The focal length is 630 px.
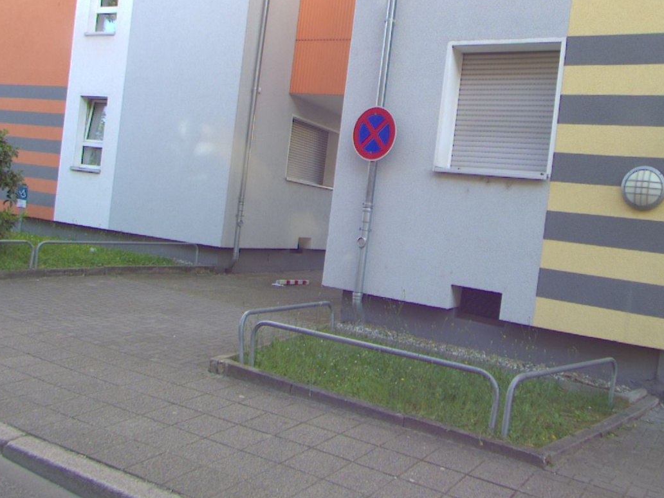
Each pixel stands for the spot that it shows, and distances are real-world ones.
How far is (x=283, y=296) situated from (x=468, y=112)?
469cm

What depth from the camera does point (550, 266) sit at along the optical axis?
20.1 ft

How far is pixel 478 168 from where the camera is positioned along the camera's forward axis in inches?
270

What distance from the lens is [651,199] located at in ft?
18.2

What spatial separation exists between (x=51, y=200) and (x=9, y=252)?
4105 millimetres

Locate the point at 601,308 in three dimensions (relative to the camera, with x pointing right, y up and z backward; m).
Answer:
(2.55, -0.54, -5.83)

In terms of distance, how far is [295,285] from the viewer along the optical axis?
11.9 metres

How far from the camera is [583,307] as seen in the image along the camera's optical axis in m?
5.94

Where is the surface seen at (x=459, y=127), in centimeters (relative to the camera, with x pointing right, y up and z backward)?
(144, 132, -702)

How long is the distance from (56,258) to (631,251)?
8.51 m

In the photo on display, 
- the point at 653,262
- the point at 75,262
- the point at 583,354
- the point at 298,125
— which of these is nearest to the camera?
the point at 653,262

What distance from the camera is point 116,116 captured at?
13389 millimetres

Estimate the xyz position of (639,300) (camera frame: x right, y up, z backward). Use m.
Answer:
(2.83, -0.46, -5.65)

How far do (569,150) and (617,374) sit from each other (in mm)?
2118

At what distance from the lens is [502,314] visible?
6.38 metres

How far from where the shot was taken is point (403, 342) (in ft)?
22.5

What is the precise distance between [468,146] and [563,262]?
169cm

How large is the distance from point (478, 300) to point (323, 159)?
9.21m

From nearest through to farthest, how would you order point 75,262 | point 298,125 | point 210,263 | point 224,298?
point 224,298 → point 75,262 → point 210,263 → point 298,125

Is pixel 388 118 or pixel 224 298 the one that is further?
pixel 224 298

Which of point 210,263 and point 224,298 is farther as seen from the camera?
point 210,263

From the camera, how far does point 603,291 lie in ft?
19.1

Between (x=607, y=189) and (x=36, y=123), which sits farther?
(x=36, y=123)
